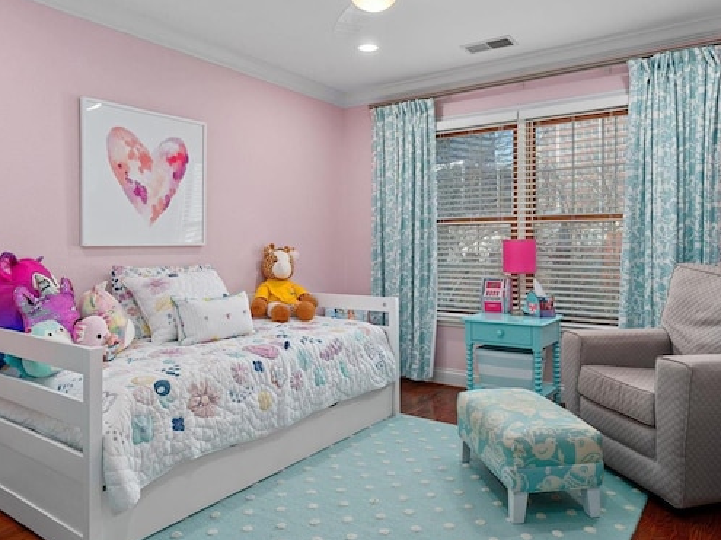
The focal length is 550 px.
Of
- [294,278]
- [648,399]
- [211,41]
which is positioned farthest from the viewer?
[294,278]

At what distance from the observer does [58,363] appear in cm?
204

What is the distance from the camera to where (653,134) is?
3337 mm

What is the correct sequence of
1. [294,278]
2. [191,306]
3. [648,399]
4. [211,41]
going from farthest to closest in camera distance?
[294,278] → [211,41] → [191,306] → [648,399]

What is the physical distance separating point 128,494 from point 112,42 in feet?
7.99

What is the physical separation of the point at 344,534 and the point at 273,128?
9.70 ft

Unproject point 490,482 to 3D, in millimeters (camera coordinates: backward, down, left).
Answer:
(-2574, 989, -604)

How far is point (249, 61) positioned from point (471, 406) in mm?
2793

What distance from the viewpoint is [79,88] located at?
296 cm

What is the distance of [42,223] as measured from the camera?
2.81 metres

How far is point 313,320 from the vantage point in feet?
12.2

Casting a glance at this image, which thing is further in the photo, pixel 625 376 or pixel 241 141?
pixel 241 141

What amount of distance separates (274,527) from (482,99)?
328 cm

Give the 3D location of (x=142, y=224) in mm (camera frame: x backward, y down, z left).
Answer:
(-3269, -266, 1283)

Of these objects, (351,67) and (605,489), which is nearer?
(605,489)

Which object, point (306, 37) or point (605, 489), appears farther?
point (306, 37)

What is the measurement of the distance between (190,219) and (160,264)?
0.35 metres

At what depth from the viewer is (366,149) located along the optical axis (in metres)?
4.72

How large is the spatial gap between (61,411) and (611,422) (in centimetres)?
236

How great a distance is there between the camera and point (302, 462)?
9.46 ft

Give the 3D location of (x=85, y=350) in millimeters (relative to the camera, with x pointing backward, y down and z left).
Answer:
(-1908, 273, 939)

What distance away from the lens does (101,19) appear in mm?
3031

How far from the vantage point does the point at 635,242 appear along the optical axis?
3.44 metres
